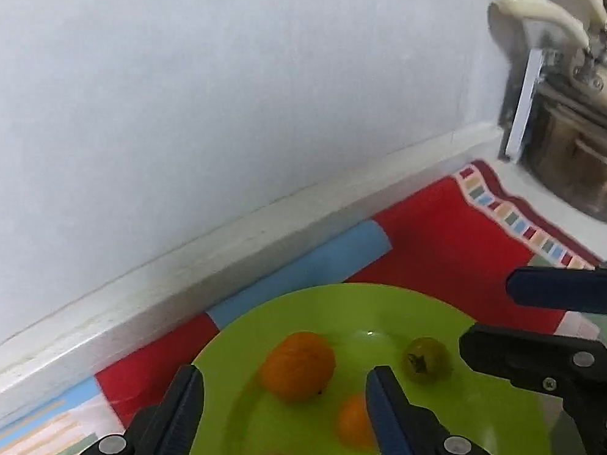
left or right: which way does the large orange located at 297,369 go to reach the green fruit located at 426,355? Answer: right
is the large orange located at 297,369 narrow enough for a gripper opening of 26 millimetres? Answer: nope
